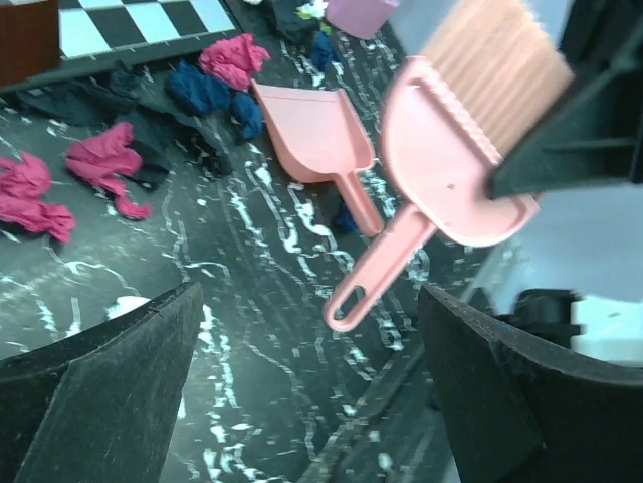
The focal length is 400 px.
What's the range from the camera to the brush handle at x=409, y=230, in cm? 21.5 centimetres
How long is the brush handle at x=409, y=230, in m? 0.081 metres
